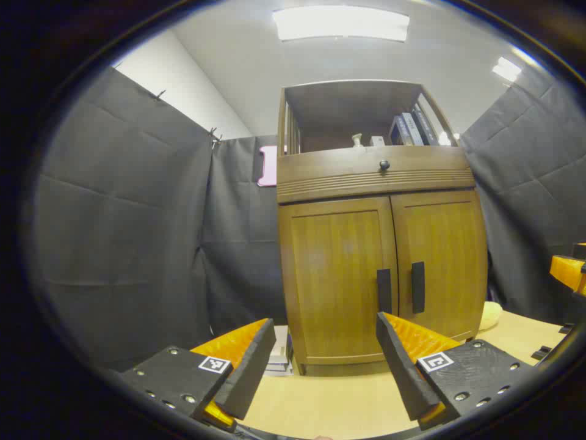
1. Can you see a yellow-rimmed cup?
No
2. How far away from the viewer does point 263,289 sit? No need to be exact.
Around 29 inches
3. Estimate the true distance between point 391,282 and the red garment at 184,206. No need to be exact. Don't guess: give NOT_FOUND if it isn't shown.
NOT_FOUND
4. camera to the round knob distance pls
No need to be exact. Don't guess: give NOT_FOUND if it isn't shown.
Around 11 inches
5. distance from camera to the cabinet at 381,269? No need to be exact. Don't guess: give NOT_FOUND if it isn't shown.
Around 10 inches
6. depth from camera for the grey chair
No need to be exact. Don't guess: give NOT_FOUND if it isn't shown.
NOT_FOUND
